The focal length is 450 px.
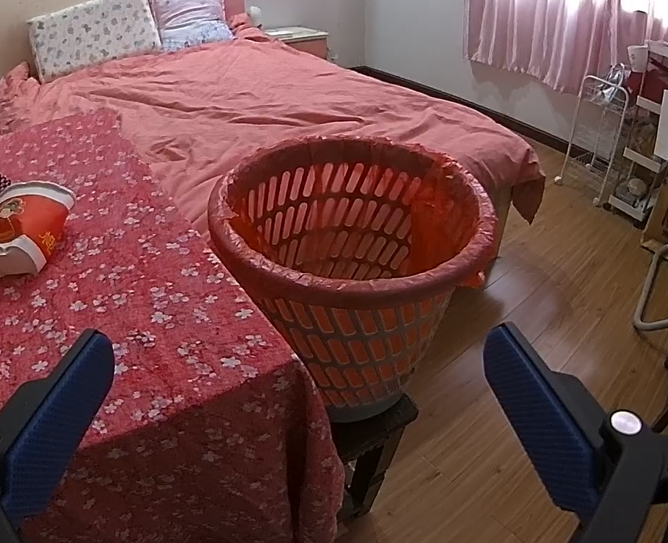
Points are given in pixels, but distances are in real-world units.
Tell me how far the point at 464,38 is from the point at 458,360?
6.867ft

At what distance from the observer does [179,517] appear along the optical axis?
28.3 cm

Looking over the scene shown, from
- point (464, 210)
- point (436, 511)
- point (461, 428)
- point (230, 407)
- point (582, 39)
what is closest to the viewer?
point (230, 407)

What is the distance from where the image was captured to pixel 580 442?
0.232ft

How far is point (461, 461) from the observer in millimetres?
936

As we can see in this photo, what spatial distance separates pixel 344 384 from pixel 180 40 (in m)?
2.139

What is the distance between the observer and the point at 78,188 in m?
0.399

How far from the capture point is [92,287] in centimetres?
29.0

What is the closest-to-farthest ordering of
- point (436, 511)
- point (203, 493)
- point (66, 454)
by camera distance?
point (66, 454) < point (203, 493) < point (436, 511)

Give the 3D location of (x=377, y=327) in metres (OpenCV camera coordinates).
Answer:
(0.035, 0.045, 0.356)

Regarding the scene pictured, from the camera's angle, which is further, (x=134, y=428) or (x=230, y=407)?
(x=230, y=407)

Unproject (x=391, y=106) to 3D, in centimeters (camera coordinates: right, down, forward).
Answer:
(18.3, -50.4, 131.2)

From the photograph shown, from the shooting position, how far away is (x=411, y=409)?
21.80 inches

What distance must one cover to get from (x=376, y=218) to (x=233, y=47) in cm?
182.0

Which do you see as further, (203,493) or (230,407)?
(203,493)

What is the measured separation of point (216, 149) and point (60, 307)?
0.851m

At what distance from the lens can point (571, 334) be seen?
123.0 centimetres

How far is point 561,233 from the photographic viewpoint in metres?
1.648

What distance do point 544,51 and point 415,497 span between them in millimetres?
2218

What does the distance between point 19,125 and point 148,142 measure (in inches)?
24.21

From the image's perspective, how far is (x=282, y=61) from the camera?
1770 mm

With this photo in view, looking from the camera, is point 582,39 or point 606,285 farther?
point 582,39

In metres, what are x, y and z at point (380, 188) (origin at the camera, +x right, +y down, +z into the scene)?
(0.057, -0.100, 0.539)
